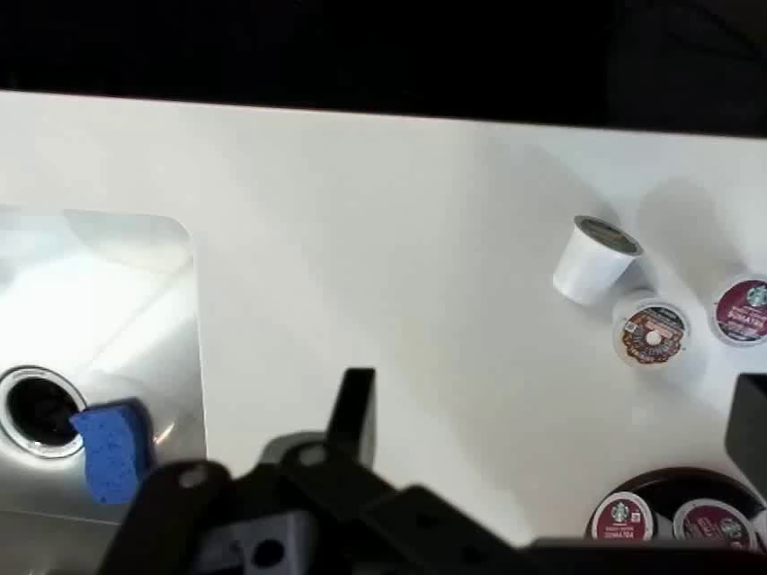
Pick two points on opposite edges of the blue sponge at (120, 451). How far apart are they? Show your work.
Physical size ~ 8.4 cm
Endpoints: (85, 461), (153, 443)
Size in pixels = sqrt((153 - 85)**2 + (461 - 443)**2) = 70 px
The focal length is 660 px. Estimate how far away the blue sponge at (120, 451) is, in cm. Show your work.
Distance from the camera = focal length * physical size / size in pixels = 660 * 8.4 / 70 = 79.2 cm
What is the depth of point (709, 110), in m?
1.238
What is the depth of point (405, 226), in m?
0.476
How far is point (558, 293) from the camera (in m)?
0.480
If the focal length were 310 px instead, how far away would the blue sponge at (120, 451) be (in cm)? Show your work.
Distance from the camera = focal length * physical size / size in pixels = 310 * 8.4 / 70 = 37.2 cm
